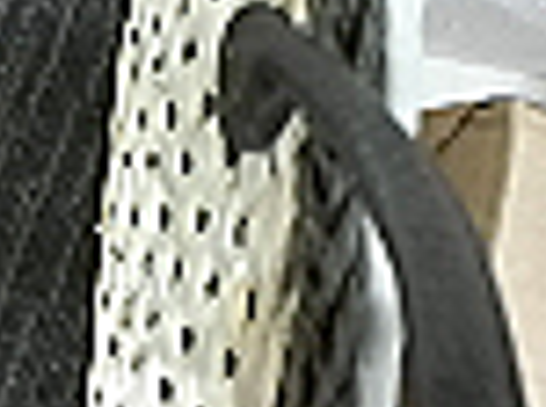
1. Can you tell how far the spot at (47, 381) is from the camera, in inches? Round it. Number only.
10
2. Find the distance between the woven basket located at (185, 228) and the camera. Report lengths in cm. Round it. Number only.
17
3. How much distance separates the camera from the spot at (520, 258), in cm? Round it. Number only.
15
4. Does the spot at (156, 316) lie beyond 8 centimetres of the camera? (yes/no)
Yes.
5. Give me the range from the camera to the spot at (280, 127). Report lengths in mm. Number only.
125
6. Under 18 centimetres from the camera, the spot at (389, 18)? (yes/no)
Yes.
